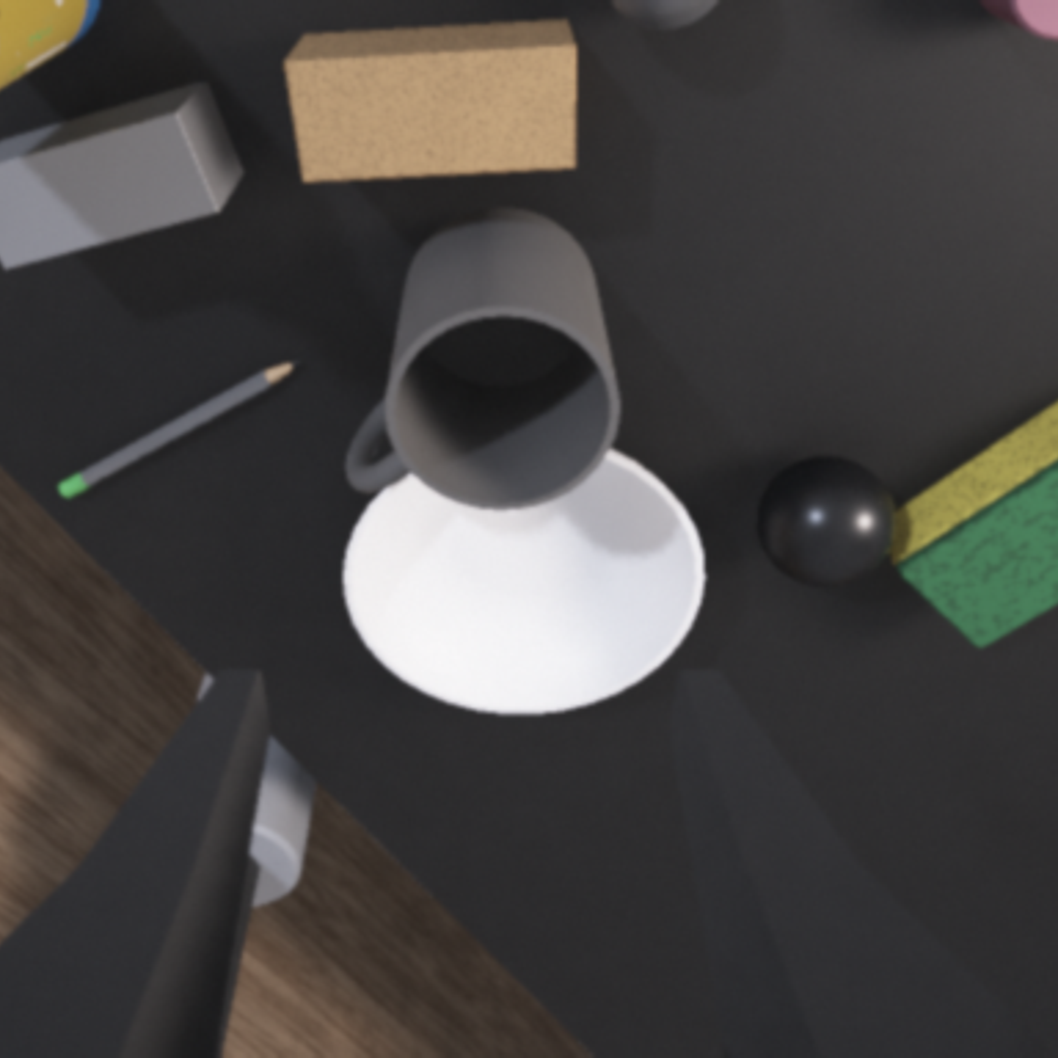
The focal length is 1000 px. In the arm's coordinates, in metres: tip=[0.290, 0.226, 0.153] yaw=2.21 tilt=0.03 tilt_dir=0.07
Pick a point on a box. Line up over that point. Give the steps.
Box: at (433, 100)
Spot straight below the gripper: (483, 119)
Offset right in the image ≈ -0.016 m
Offset up in the image ≈ 0.006 m
Image right, in the arm's axes = (cos(yaw), sin(yaw)) = (cos(2.21), sin(2.21)) = (-0.597, 0.803)
Image up, in the arm's axes = (-sin(yaw), cos(yaw)) = (-0.803, -0.597)
Move = offset right × image right + offset up × image up = -0.016 × (-0.597, 0.803) + 0.006 × (-0.803, -0.597) = (0.005, -0.016) m
New position = tip + move = (0.290, 0.226) + (0.005, -0.016) = (0.295, 0.210) m
Length of the move = √(0.005² + (-0.016)²) = 0.017 m
Lined up to begin with (within 0.02 m)? 0.017 < 0.02, so yes
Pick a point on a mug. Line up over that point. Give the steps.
Mug: at (494, 376)
Spot straight below the gripper: (483, 119)
Offset right in the image ≈ 0.004 m
Offset up in the image ≈ -0.113 m
Image right, in the arm's axes = (cos(yaw), sin(yaw)) = (cos(2.21), sin(2.21)) = (-0.597, 0.803)
Image up, in the arm's axes = (-sin(yaw), cos(yaw)) = (-0.803, -0.597)
Move = offset right × image right + offset up × image up = 0.004 × (-0.597, 0.803) + (-0.113) × (-0.803, -0.597) = (0.088, 0.071) m
New position = tip + move = (0.290, 0.226) + (0.088, 0.071) = (0.378, 0.297) m
Length of the move = √(0.088² + 0.071²) = 0.113 m
Lined up to begin with (within 0.02 m)? 0.113 ≥ 0.02, so no
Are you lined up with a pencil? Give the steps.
Pencil: at (174, 428)
Spot straight below the gripper: (483, 119)
Offset right in the image ≈ -0.133 m
Offset up in the image ≈ -0.138 m
Image right, in the arm's axes = (cos(yaw), sin(yaw)) = (cos(2.21), sin(2.21)) = (-0.597, 0.803)
Image up, in the arm's axes = (-sin(yaw), cos(yaw)) = (-0.803, -0.597)
Move = offset right × image right + offset up × image up = -0.133 × (-0.597, 0.803) + (-0.138) × (-0.803, -0.597) = (0.190, -0.024) m
New position = tip + move = (0.290, 0.226) + (0.190, -0.024) = (0.480, 0.202) m
Length of the move = √(0.190² + (-0.024)²) = 0.192 m
Lined up (within 0.02 m)? 0.192 ≥ 0.02, so no
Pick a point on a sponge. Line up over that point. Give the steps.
Sponge: at (1037, 519)
Spot straight below the gripper: (483, 119)
Offset right in the image ≈ 0.235 m
Offset up in the image ≈ -0.162 m
Image right, in the arm's axes = (cos(yaw), sin(yaw)) = (cos(2.21), sin(2.21)) = (-0.597, 0.803)
Image up, in the arm's axes = (-sin(yaw), cos(yaw)) = (-0.803, -0.597)
Move = offset right × image right + offset up × image up = 0.235 × (-0.597, 0.803) + (-0.162) × (-0.803, -0.597) = (-0.010, 0.285) m
New position = tip + move = (0.290, 0.226) + (-0.010, 0.285) = (0.280, 0.511) m
Length of the move = √((-0.010)² + 0.285²) = 0.285 m
Lined up to begin with (within 0.02 m)? 0.285 ≥ 0.02, so no
